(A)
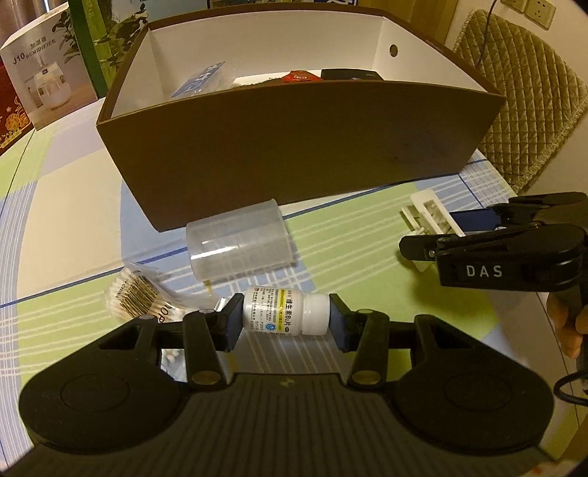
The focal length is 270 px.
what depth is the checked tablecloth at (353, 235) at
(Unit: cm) 23.0 centimeters
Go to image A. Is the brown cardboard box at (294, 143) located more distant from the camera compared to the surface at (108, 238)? no
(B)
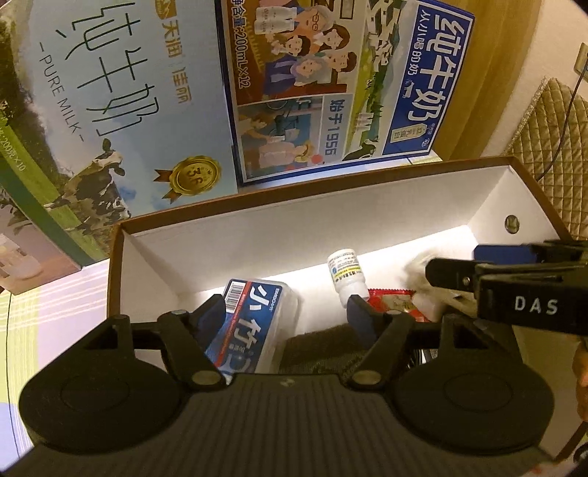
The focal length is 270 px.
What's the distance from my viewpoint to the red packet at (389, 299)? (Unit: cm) 21.0 centimeters
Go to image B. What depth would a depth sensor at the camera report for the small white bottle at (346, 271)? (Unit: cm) 22.9 centimeters
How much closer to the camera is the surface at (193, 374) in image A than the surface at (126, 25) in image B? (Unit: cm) 4.2 centimeters
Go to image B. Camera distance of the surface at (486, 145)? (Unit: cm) 64.3 centimeters
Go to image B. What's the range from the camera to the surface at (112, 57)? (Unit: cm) 11.5 centimeters
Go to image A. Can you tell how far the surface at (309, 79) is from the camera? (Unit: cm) 28.8 centimeters
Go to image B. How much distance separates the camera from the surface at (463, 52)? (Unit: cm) 21.9 centimeters
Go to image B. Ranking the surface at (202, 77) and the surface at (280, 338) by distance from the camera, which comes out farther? the surface at (280, 338)
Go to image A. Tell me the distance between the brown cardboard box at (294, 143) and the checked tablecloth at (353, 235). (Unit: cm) 9.6 centimeters
